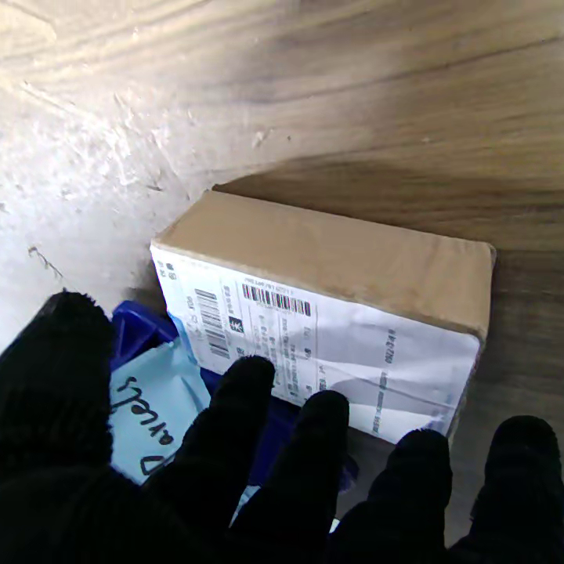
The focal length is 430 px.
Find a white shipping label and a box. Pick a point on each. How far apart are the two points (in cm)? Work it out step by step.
White shipping label: at (344, 347), depth ≈ 14.0 cm
Box: at (337, 294), depth ≈ 12.9 cm
Offset in the image plane ≈ 1.8 cm
Depth offset = 14.0 − 12.9 = 1.1 cm
Total distance = √(offset in the image plane² + depth offset²) = √(1.8² + 1.1²) = 2.1 cm
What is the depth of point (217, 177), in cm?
19.9
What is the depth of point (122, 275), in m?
0.29
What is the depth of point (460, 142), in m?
0.14
